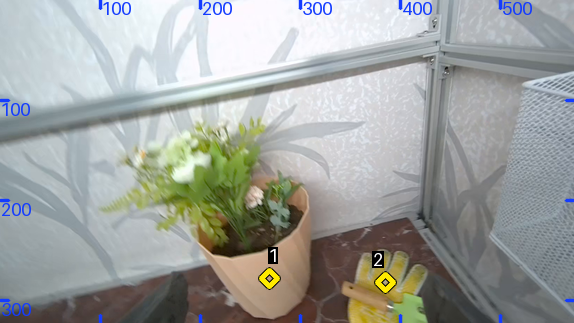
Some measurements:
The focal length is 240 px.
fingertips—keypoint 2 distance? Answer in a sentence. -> Measured at the fingertips, my distance to keypoint 2 is 41.9 cm.
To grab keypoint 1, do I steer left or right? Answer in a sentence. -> To grasp keypoint 1, the jaws have to slide left.
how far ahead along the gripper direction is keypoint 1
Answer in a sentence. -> The along-axis distance from the fingertips to keypoint 1 works out to 18.2 cm.
